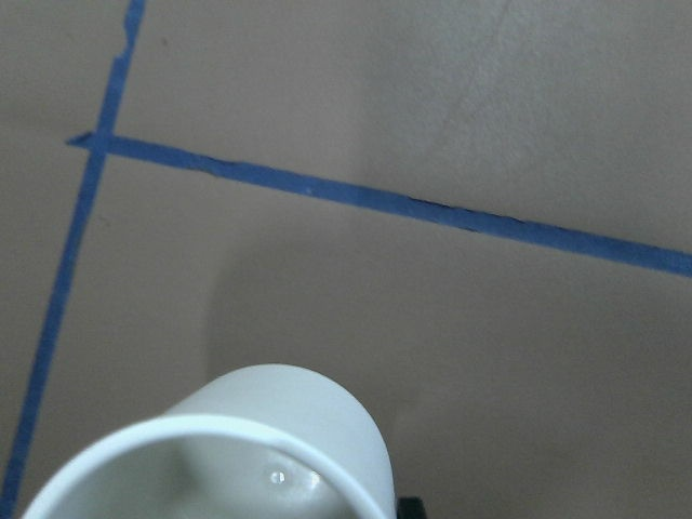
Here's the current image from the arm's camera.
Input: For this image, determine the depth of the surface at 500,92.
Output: 21.3 centimetres
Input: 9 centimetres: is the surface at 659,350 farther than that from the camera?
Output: Yes
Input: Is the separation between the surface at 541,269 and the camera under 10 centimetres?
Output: No
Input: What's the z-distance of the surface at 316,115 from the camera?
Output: 22.1 centimetres
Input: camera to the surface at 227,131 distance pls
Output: 22.5 centimetres
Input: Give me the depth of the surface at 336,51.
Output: 22.0 centimetres
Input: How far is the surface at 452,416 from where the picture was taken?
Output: 20.8 centimetres
